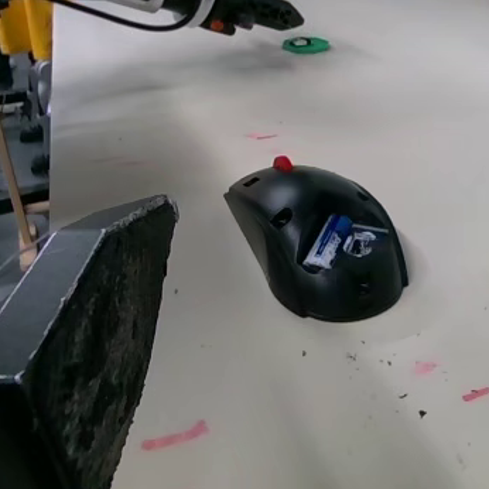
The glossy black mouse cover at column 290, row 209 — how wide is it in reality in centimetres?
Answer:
5.9
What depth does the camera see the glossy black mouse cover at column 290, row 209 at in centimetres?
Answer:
24.2
